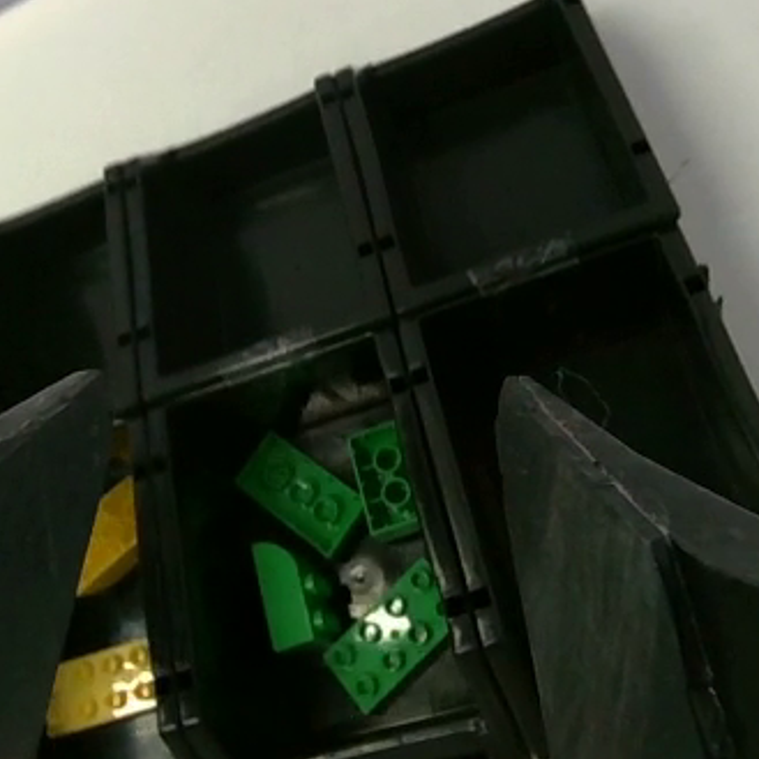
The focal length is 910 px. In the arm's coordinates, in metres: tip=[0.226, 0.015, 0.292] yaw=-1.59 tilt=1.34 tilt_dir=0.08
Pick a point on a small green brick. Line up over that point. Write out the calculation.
Small green brick: pixel (377, 453)
Spot straight below the gripper: (571, 593)
Error right in the image ≈ -0.078 m
Error up in the image ≈ 0.063 m
Image right, in the arm's axes = (cos(yaw), sin(yaw)) = (cos(-1.59), sin(-1.59)) = (-0.019, -1.000)
Image up, in the arm's axes = (-sin(yaw), cos(yaw)) = (1.000, -0.019)
Move = error right · image right + error up · image up = -0.078 · (-0.019, -1.000) + 0.063 · (1.000, -0.019) = (0.064, 0.077) m
Target = tip + move = (0.226, 0.015) + (0.064, 0.077) = (0.290, 0.092) m
Length of the move = √(0.064² + 0.077²) = 0.100 m
Already lined up (within 0.02 m)? 0.100 ≥ 0.02, so no
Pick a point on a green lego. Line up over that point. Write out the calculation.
Green lego: pixel (384, 649)
Spot straight below the gripper: (571, 593)
Error right in the image ≈ -0.079 m
Error up in the image ≈ -0.022 m
Image right, in the arm's axes = (cos(yaw), sin(yaw)) = (cos(-1.59), sin(-1.59)) = (-0.019, -1.000)
Image up, in the arm's axes = (-sin(yaw), cos(yaw)) = (1.000, -0.019)
Move = error right · image right + error up · image up = -0.079 · (-0.019, -1.000) + (-0.022) · (1.000, -0.019) = (-0.020, 0.079) m
Target = tip + move = (0.226, 0.015) + (-0.020, 0.079) = (0.206, 0.094) m
Length of the move = √((-0.020)² + 0.079²) = 0.081 m
Already lined up (within 0.02 m)? 0.081 ≥ 0.02, so no
